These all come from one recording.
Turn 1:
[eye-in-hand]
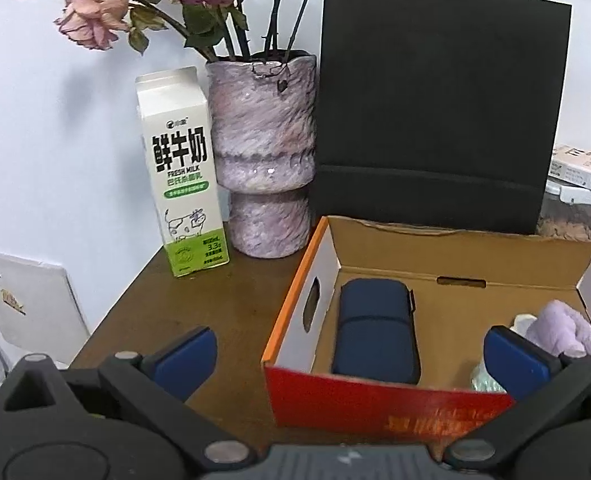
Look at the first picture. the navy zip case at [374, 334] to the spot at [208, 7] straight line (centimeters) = 35.2
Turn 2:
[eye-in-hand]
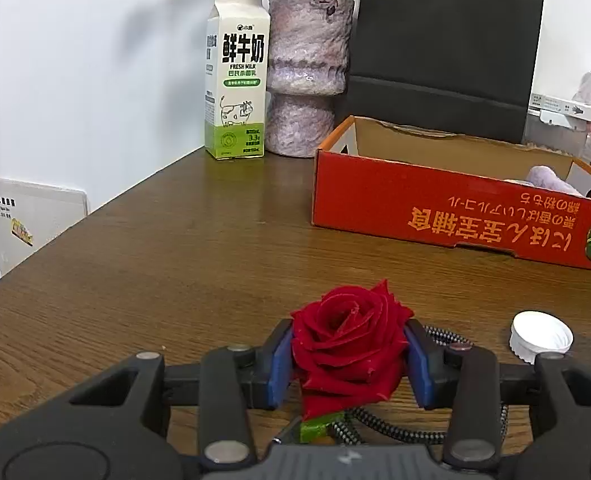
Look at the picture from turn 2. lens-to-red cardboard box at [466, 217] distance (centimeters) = 33.6
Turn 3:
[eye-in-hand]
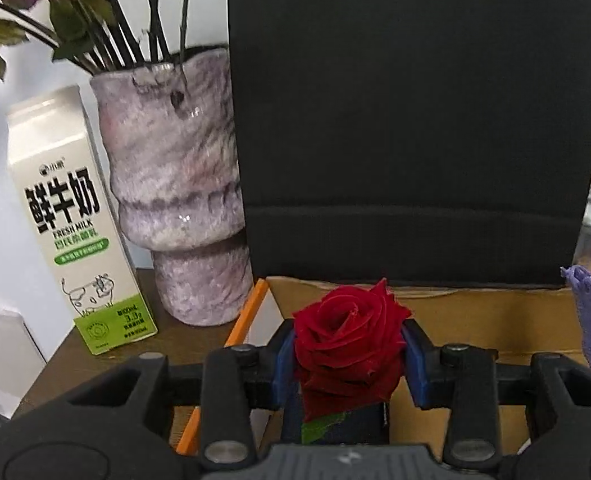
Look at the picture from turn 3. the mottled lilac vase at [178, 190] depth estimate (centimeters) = 30.0
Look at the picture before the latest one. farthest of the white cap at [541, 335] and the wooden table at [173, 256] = wooden table
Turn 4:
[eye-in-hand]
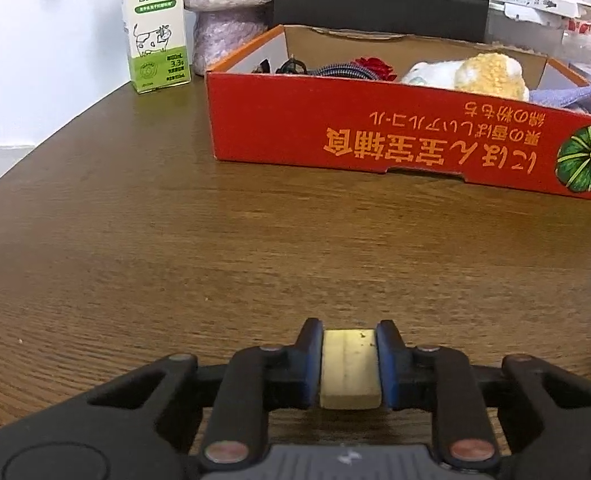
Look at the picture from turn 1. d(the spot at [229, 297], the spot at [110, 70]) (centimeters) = 39.4
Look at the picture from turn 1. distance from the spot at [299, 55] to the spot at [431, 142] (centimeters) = 19.3
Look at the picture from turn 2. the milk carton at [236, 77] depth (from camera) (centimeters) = 52.1
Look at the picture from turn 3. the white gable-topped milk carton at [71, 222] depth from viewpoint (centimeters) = 30.2
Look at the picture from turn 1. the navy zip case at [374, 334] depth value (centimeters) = 34.8
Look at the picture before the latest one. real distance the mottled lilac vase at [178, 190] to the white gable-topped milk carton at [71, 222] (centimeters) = 9.6
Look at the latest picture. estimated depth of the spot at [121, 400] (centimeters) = 8.3
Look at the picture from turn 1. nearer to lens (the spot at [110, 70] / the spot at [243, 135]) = spot at [243, 135]
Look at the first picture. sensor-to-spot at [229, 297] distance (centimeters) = 45.3
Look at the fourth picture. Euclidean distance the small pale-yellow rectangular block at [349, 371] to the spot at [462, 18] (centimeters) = 44.1
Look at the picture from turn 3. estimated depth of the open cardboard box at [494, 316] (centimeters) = 29.1
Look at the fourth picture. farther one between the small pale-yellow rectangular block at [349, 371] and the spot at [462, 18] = spot at [462, 18]
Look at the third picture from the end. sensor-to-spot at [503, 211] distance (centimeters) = 32.4
